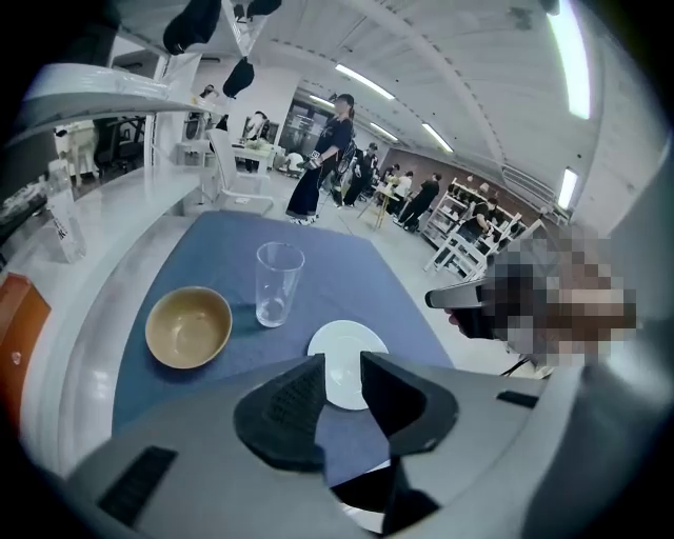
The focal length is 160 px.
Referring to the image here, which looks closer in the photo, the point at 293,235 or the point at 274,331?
the point at 274,331

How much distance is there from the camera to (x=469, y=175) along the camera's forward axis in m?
3.04

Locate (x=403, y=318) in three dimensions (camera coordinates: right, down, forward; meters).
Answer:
(0.165, 0.115, 0.379)

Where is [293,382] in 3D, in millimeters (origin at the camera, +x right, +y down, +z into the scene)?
(-21, 51, 64)

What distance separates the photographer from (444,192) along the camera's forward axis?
145.07 inches

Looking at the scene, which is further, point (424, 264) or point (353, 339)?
point (424, 264)

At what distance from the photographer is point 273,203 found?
83.4 cm

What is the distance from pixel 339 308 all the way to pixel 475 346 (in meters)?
2.38

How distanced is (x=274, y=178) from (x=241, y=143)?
267.8 cm

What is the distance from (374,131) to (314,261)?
607.5 cm

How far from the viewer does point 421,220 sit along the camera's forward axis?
4.39 meters

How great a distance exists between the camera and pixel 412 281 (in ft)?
6.83

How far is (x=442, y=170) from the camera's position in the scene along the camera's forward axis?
3.68 meters

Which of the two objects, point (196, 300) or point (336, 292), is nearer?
point (196, 300)

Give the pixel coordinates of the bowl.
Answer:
(187, 326)

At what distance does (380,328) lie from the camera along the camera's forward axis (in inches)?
12.91

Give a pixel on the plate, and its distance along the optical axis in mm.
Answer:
[345, 347], 260 mm

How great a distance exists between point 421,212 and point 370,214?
62.16 inches

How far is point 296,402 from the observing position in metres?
0.07
